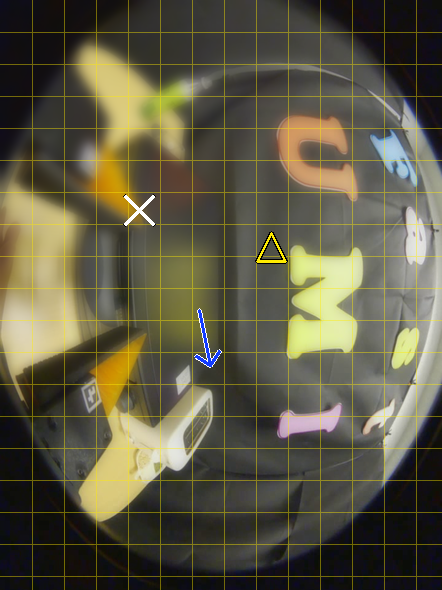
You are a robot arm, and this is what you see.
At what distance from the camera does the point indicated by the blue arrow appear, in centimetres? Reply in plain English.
Seen from the camera, the point indicated by the blue arrow lies at a depth of 62.6 cm.
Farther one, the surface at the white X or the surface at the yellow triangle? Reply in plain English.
Measured from the camera, the farther of the surface at the white X and the surface at the yellow triangle is the surface at the yellow triangle.
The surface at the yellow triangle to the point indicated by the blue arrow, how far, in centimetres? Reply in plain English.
Measured point to point, the surface at the yellow triangle and the point indicated by the blue arrow are 41.8 cm apart.
